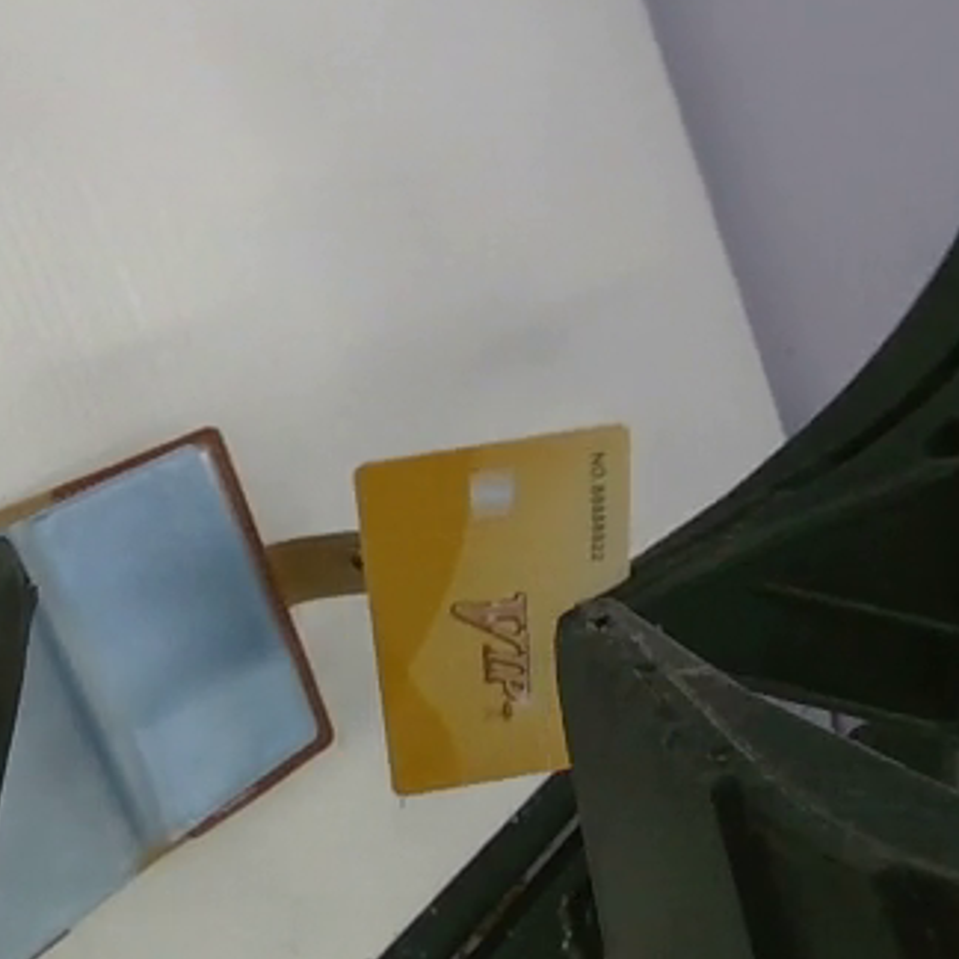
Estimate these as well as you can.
Would the wallet be close enough for the gripper if its fingertips can move just 10 centimetres? Answer: nope
Answer down or up: on screen, which way is the wallet from the tan-gold credit card? Answer: down
What's the horizontal direction, as seen in this image, that the tan-gold credit card should be moved to line up with the gripper? Answer: left
gripper goes 10 centimetres forward, fingertips past the tan-gold credit card? Answer: yep
